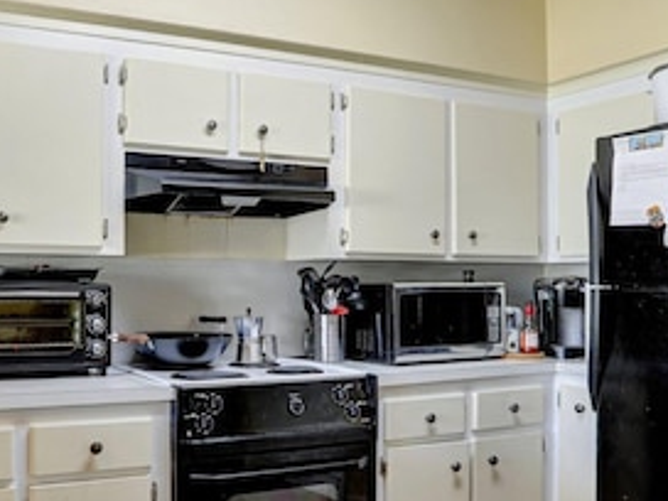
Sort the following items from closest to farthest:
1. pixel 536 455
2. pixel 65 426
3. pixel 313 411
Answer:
pixel 65 426
pixel 313 411
pixel 536 455

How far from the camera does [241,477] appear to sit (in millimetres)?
2382

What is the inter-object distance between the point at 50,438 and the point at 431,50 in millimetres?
2100

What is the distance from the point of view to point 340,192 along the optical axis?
9.85 ft

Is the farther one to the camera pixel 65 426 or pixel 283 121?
pixel 283 121

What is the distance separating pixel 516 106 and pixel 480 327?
1.00m

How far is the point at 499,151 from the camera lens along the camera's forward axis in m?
3.46

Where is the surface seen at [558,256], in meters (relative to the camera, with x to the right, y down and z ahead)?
(0.95, 0.03, 3.54)

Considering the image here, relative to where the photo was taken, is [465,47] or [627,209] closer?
[627,209]

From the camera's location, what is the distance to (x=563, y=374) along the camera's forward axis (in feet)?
10.5

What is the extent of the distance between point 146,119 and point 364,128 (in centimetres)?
89

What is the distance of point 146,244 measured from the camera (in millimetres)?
2847

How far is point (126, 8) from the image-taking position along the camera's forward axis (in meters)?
2.51

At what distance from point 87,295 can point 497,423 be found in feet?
5.33

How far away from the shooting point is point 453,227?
331 centimetres

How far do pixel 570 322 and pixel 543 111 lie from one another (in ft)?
3.11

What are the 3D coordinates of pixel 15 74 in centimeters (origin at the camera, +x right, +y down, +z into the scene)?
(-100, -55, 235)

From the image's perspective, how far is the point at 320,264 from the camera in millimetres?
3274

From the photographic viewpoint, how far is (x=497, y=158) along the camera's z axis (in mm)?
3451

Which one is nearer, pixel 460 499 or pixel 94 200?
pixel 94 200

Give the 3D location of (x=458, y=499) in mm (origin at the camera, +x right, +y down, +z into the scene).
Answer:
(443, 922, 2917)

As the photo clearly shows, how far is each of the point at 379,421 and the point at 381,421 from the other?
0.01 meters

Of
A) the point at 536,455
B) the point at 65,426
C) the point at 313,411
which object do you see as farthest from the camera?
the point at 536,455
